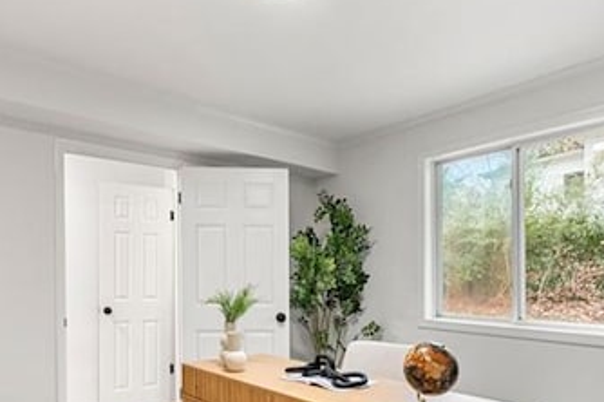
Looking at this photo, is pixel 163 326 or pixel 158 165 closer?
pixel 158 165

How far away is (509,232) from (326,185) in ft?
5.76

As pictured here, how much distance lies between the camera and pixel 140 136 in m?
3.50

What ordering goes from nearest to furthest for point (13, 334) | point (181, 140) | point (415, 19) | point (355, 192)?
point (415, 19) < point (13, 334) < point (181, 140) < point (355, 192)

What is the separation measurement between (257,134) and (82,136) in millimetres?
1287

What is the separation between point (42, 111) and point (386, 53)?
1.95 m

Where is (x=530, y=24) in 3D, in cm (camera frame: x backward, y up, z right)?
(-257, 80, 107)

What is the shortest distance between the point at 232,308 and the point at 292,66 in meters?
1.43

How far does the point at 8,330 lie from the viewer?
2.98m

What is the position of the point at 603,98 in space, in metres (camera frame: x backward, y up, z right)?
(-2.95, 0.53, 1.64)

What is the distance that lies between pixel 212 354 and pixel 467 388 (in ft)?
6.08

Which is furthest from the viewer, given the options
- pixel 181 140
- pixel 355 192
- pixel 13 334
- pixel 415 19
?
pixel 355 192

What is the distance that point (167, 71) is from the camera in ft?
10.1

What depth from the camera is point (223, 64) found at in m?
3.00

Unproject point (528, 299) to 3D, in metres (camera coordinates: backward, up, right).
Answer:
(-3.27, -0.65, 1.45)

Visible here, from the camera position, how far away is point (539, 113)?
323 centimetres

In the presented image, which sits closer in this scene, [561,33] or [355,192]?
[561,33]

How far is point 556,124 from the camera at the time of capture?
3139 millimetres

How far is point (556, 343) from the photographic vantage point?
2.97 meters

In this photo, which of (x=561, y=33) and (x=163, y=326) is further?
(x=163, y=326)

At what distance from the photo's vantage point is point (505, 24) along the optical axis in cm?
257

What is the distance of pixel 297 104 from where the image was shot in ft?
12.0

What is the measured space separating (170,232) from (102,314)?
3.27 feet
